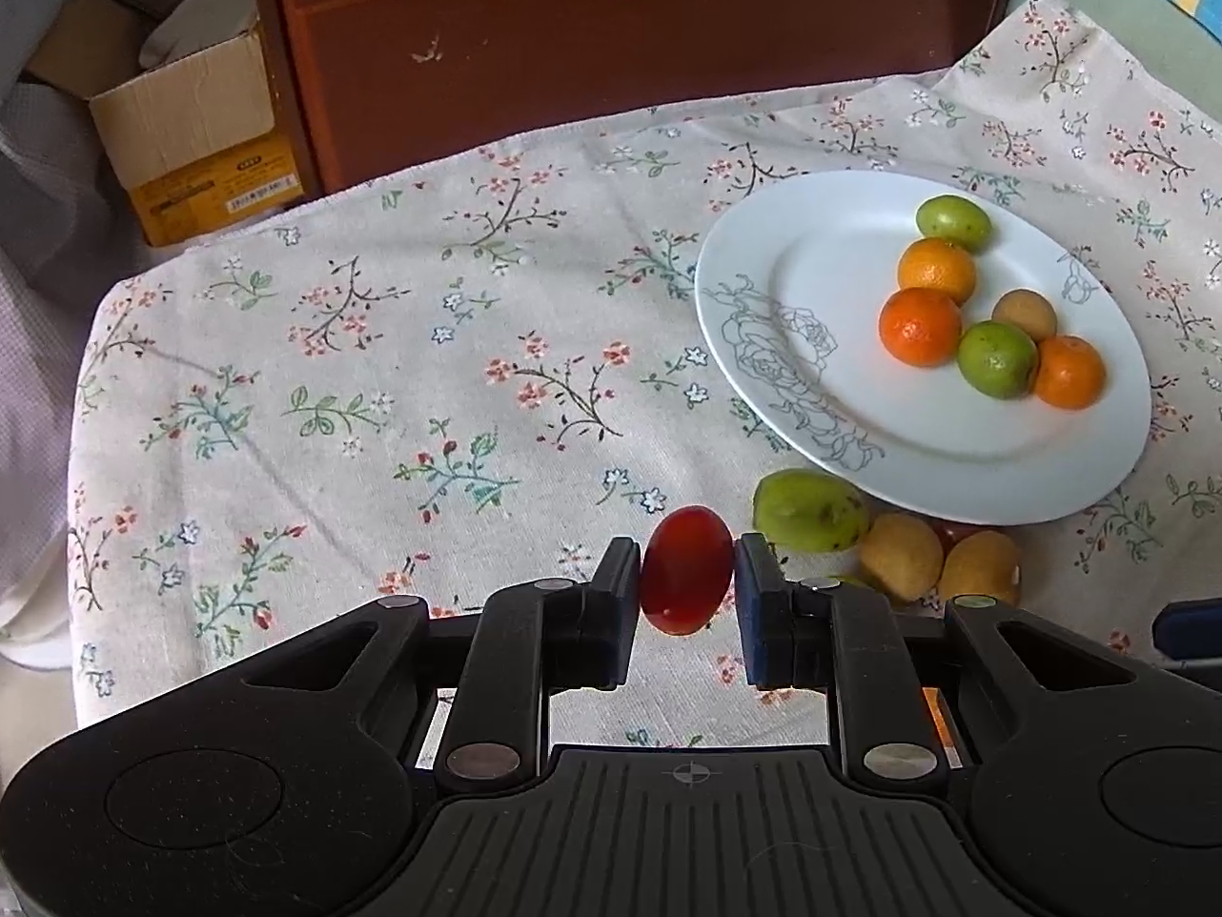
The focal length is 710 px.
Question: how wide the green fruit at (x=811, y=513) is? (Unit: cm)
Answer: The green fruit at (x=811, y=513): about 2.5 cm.

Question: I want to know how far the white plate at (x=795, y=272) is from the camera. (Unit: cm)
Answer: Close to 30.6 cm.

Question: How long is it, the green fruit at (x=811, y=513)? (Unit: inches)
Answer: My estimate is 1.4 in.

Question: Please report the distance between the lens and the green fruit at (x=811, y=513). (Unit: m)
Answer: Its depth is about 0.212 m.

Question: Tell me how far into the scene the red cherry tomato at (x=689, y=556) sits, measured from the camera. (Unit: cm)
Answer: Around 14.8 cm.

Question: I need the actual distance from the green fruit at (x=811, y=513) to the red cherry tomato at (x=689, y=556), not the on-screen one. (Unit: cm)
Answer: Around 7.4 cm, point to point.

